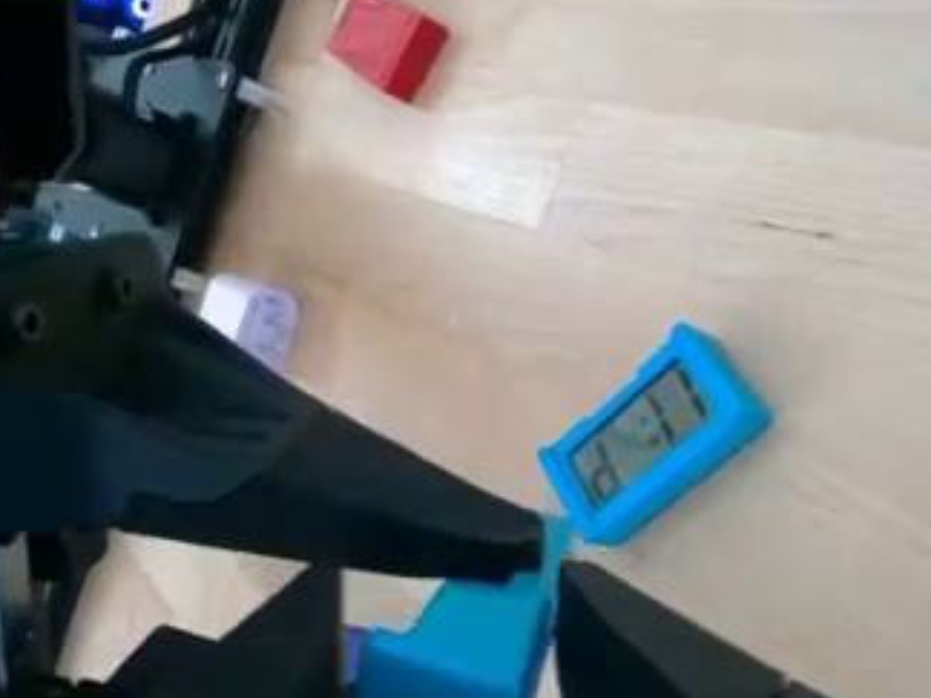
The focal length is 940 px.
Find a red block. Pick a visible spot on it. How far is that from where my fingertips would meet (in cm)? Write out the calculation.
Where the fingertips would meet: at (462, 604), depth ≈ 10.9 cm
Red block: at (386, 44), depth ≈ 39.8 cm
Ahead = object depth - fingertip depth = 39.8 - 10.9 = 28.9 cm
Right of the fingertips ≈ -0.4 cm
Down from the fingertips ≈ -19.0 cm
Distance = √(ahead² + right² + down²) = √(28.9² + (-0.4)² + (-19.0)²) = 34.6 cm
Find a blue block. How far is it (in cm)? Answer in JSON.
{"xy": [443, 693], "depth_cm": 8.8}
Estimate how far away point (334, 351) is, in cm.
41.6
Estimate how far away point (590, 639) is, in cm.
9.3
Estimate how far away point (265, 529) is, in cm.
11.9
